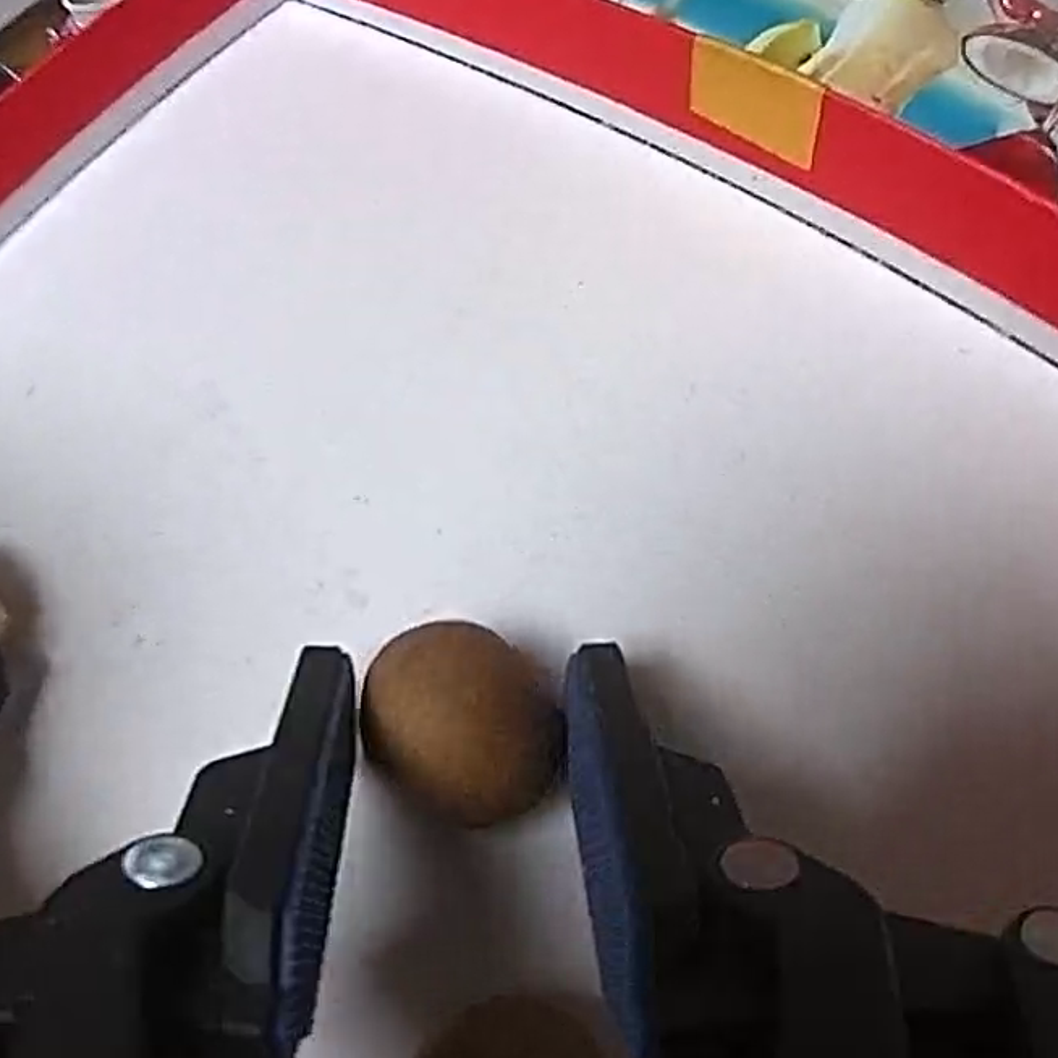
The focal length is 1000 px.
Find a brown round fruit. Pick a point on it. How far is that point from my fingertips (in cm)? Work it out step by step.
Where the fingertips would meet: pixel (459, 703), depth ≈ 12.9 cm
Brown round fruit: pixel (458, 717), depth ≈ 10.9 cm
Ahead = object depth − fingertip depth = 10.9 − 12.9 = -2.0 cm
Right of the fingertips ≈ 0.0 cm
Down from the fingertips ≈ -0.4 cm
Straight-line distance = √(ahead² + right² + down²) = √((-2.0)² + 0.0² + (-0.4)²) = 2.0 cm
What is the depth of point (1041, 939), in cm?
6.1
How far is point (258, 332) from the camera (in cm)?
17.5
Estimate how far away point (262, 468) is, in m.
0.160
